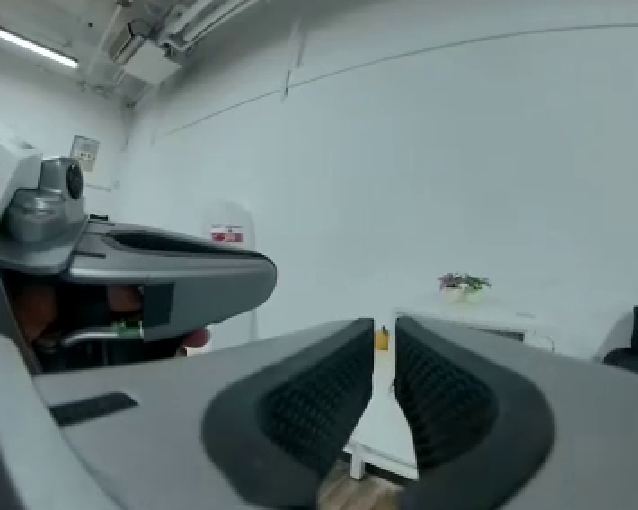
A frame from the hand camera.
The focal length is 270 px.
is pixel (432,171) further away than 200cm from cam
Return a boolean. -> False
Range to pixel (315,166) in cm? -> 147.7cm.
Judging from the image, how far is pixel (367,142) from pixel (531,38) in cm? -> 95.5cm.
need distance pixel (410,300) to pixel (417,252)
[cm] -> 21.1cm.
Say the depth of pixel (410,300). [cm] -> 114.0cm.
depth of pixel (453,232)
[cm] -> 101.2cm.
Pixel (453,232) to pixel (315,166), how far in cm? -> 84.6cm.
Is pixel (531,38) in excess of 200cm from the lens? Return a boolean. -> False
